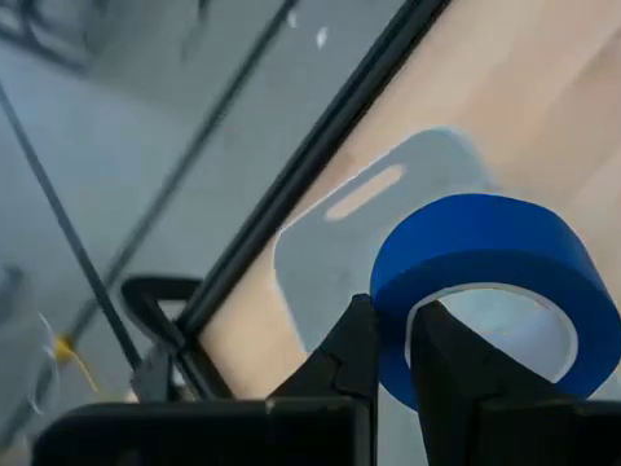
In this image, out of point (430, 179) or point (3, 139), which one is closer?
point (430, 179)

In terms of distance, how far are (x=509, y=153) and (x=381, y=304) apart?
22.0 cm

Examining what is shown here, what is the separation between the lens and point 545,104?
0.856ft

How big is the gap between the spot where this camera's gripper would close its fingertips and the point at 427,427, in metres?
0.032

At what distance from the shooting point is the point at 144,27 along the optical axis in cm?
220.7

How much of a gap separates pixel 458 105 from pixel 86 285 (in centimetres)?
218.0

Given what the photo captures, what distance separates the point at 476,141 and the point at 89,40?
9.116 ft

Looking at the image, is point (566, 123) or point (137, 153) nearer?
point (566, 123)

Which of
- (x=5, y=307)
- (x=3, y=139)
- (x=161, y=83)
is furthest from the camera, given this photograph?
(x=3, y=139)

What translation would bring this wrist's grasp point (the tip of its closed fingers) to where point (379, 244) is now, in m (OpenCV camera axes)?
(0.029, -0.012, 0.190)

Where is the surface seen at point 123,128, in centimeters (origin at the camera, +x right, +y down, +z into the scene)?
(-91.1, -51.2, 215.7)

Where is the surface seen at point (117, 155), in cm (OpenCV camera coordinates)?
(-93.8, -37.6, 214.7)

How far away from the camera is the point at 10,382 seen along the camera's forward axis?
7.689 ft

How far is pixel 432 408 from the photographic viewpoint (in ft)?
0.252

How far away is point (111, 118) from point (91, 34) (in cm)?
63.5

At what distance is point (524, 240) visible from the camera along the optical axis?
0.087m

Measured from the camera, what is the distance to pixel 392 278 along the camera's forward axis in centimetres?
9.4

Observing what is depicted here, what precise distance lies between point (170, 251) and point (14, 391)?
1308 millimetres

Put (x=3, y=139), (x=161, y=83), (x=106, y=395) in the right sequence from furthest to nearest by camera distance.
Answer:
(x=3, y=139) > (x=161, y=83) > (x=106, y=395)

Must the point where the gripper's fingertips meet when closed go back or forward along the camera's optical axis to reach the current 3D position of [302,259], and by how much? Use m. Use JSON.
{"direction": "forward", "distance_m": 0.164}

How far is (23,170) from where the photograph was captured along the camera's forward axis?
264.1 centimetres

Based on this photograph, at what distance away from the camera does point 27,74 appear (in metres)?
2.836

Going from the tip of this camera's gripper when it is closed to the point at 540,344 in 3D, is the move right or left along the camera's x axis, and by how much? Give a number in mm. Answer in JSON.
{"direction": "right", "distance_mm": 41}

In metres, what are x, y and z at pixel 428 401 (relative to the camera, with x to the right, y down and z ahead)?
(0.023, 0.033, 0.080)

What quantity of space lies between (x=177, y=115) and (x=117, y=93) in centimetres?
54.7

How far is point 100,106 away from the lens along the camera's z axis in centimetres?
231.5

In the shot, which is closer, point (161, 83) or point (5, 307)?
point (161, 83)
